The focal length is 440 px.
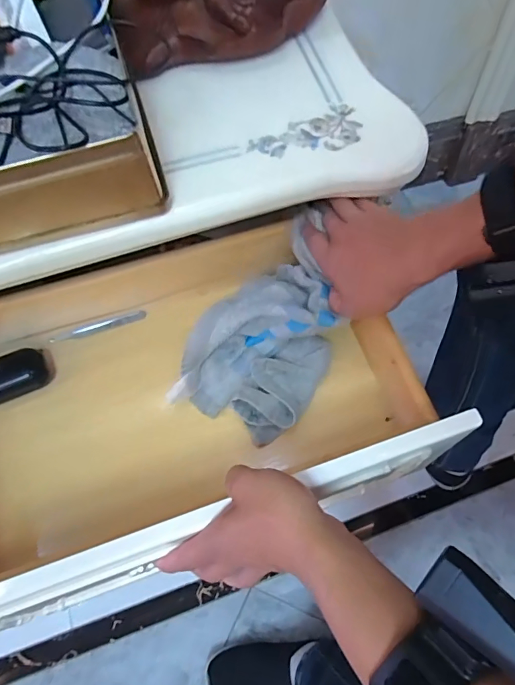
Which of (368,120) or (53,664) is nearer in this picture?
(368,120)

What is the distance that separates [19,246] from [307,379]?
0.29 meters

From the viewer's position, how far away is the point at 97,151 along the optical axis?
345 millimetres

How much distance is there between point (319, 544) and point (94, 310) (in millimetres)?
395

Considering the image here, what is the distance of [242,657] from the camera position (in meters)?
0.59

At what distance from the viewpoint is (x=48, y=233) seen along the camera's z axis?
0.39 m

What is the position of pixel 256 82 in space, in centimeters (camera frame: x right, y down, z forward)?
(0.6, -25.9, 50.0)

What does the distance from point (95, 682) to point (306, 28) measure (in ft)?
2.99

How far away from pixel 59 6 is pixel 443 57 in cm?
73.9

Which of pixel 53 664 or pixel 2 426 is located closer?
pixel 2 426

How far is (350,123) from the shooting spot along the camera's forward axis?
0.46m

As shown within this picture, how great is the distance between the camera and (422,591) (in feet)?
0.68

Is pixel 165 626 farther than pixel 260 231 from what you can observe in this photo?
Yes

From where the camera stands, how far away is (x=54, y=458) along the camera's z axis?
1.601 ft

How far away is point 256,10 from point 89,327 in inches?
14.62

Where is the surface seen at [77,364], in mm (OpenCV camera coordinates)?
(-205, 35, 543)

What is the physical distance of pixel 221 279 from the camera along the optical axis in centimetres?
56.1

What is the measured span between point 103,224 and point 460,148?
942 millimetres

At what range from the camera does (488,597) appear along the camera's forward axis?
193mm

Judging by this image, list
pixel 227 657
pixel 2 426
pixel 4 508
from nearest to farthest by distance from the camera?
1. pixel 4 508
2. pixel 2 426
3. pixel 227 657

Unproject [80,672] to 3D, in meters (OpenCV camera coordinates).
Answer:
(-0.267, 0.512, 0.631)

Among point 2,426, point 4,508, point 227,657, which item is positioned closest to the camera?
point 4,508

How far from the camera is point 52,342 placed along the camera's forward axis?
1.797 feet
